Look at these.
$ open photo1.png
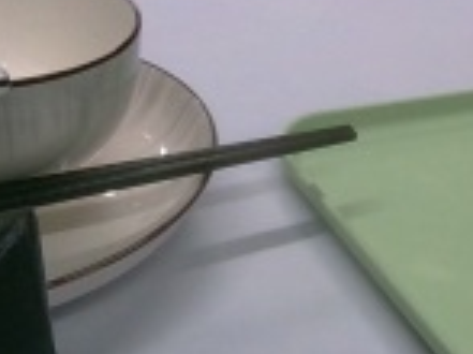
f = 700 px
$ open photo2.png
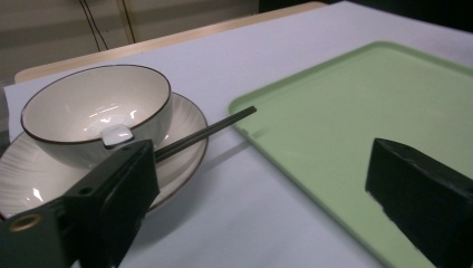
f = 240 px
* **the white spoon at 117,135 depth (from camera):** 15.0cm.
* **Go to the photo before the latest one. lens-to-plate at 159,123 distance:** 29.8cm.
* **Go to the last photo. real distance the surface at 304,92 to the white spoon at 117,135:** 25.9cm.
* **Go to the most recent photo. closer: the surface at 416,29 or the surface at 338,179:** The surface at 338,179.
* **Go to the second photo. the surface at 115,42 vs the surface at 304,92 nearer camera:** The surface at 304,92.
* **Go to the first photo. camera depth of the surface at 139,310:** 23.2cm.
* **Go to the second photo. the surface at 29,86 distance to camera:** 35.0cm.
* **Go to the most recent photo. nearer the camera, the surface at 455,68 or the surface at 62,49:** The surface at 455,68.
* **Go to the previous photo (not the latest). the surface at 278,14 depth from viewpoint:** 46.0cm.
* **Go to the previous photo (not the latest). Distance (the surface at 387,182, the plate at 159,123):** 10.1cm.
